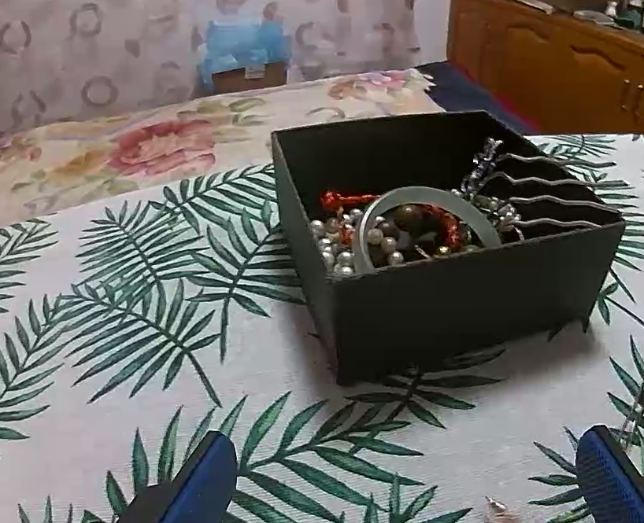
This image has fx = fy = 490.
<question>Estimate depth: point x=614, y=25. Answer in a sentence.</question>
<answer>Point x=614, y=25 sits about 1345 millimetres away.</answer>
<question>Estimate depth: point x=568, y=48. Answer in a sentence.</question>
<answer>Point x=568, y=48 sits about 1438 millimetres away.</answer>
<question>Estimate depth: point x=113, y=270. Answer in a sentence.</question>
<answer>Point x=113, y=270 sits about 259 millimetres away.</answer>
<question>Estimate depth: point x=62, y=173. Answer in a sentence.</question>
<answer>Point x=62, y=173 sits about 1021 millimetres away.</answer>
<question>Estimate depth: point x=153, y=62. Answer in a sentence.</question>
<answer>Point x=153, y=62 sits about 1841 millimetres away.</answer>
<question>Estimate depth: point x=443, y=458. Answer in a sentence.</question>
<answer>Point x=443, y=458 sits about 158 millimetres away.</answer>
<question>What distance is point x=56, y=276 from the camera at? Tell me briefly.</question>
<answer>Roughly 260 millimetres from the viewpoint.</answer>
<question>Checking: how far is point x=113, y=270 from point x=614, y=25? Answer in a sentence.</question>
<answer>They're about 1782 millimetres apart.</answer>
